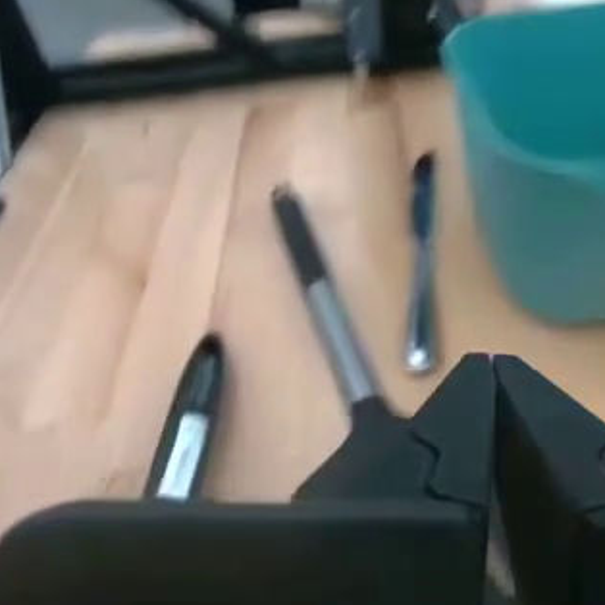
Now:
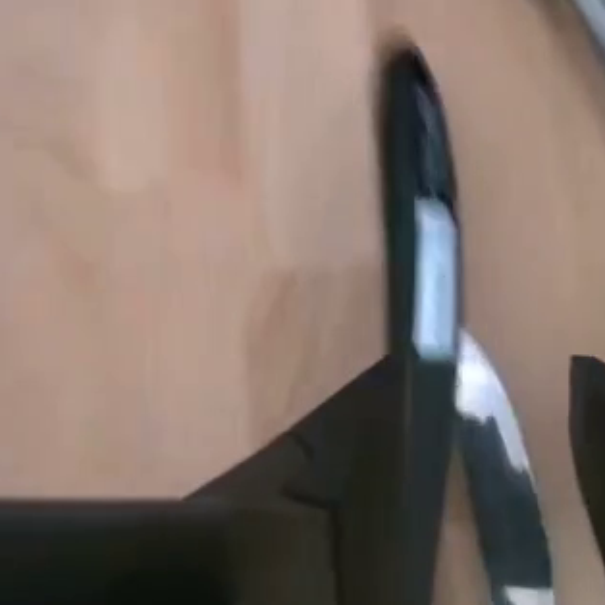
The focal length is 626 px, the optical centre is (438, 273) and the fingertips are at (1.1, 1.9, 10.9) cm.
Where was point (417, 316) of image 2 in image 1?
[163, 477]
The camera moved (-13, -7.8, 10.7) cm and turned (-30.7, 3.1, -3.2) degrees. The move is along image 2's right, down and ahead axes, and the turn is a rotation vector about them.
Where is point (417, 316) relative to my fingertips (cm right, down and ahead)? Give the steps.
Match in image 1: (163, 477)
Lens distortion: small
With the camera's turn undone = (163, 477) rotated by (30.7, -3.1, 3.2) degrees = (125, 116)
Parallax in x = 125 − 417 = -292 px
Pixels from centre = 125 − 438 = -313 px
Depth = (focal length × move right − pixels from centre × move ahead) ÷ parallax = (626 × (-13) − (-313) × 10.7) ÷ (-292) = (-8138 − (-3349.1)) ÷ (-292) = -4788.9 ÷ (-292) = 16.4 cm
Right of the camera = (x − centre x) × depth ÷ focal length = (417 − 438) × 16.4 ÷ 626 = -0.6 cm
Down from the camera = (y − centre y) × depth ÷ focal length = (316 − 273) × 16.4 ÷ 626 = 1.1 cm
Offset = (right, down, depth) − fingertips = (-0.6, 1.1, 16.4) − (1.1, 1.9, 10.9) = (-1.7, -0.8, 5.5) cm
Between the fingers? no
